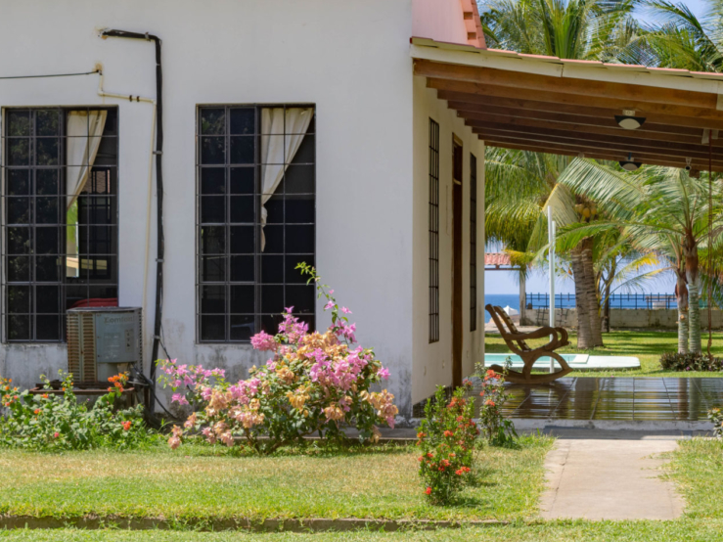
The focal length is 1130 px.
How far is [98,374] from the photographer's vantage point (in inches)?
413

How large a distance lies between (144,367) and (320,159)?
8.55 ft

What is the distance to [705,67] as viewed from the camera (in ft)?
92.8

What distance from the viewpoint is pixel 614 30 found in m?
30.1

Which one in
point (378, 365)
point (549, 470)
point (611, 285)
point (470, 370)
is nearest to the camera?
point (549, 470)

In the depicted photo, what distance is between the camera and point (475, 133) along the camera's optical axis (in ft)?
50.4

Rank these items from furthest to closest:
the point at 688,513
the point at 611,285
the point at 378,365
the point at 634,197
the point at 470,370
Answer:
1. the point at 611,285
2. the point at 634,197
3. the point at 470,370
4. the point at 378,365
5. the point at 688,513

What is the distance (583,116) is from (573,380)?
5.07 metres

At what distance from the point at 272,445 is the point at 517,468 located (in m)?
2.26

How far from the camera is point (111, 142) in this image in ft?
36.6

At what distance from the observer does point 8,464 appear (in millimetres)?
8728

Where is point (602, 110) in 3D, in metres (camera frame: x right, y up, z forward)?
(2.40, 1.60, 11.37)

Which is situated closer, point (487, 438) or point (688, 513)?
point (688, 513)

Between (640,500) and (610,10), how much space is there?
24.6m

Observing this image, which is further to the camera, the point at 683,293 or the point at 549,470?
the point at 683,293

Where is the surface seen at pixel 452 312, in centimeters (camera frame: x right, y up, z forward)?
(111, -51, 1387)

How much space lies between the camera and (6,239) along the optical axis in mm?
11225

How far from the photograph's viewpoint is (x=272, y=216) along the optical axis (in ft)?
36.1

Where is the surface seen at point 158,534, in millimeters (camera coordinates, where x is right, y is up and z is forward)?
(-1123, -1462, 6241)

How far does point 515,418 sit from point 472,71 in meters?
3.44

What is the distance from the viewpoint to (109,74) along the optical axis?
1108cm

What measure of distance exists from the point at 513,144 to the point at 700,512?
367 inches

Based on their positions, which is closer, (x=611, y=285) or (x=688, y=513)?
(x=688, y=513)
